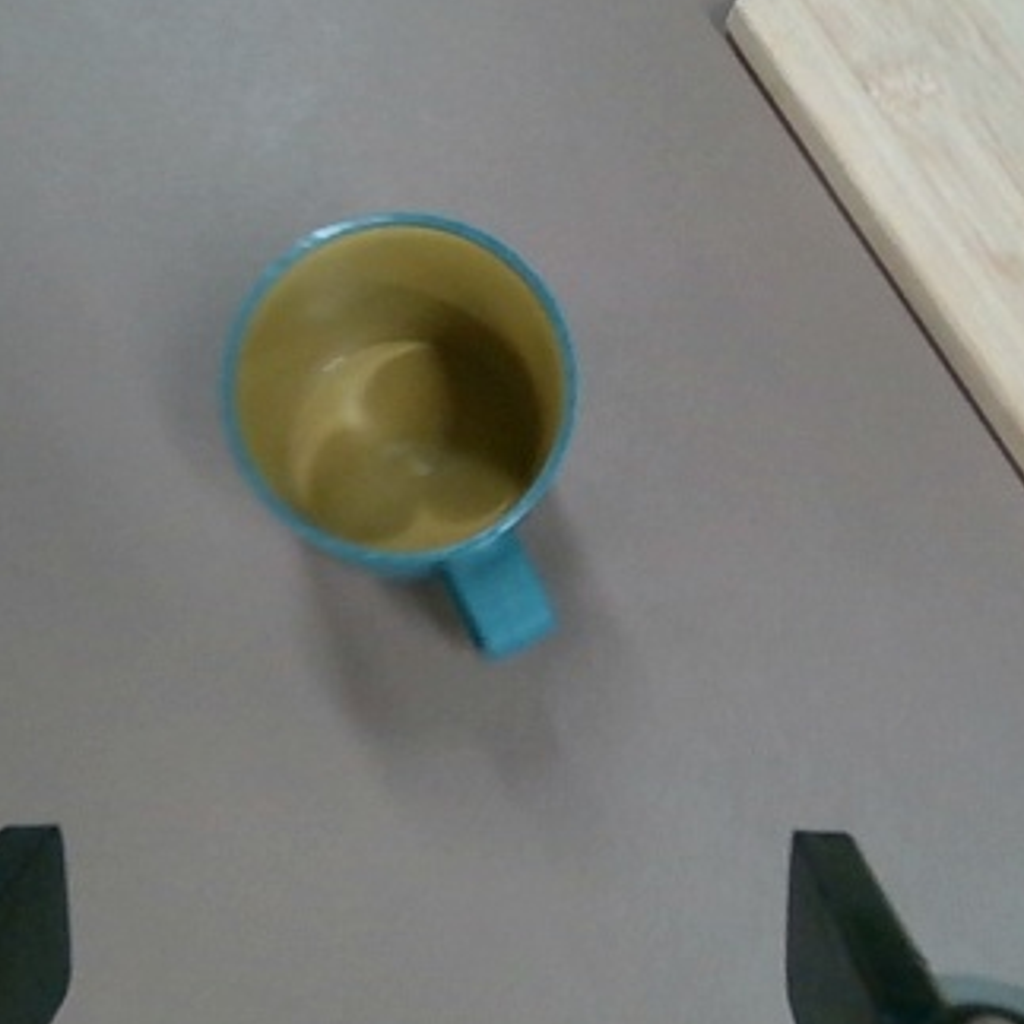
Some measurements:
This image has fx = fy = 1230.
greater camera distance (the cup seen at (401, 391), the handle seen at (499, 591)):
The cup
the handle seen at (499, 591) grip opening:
2 centimeters
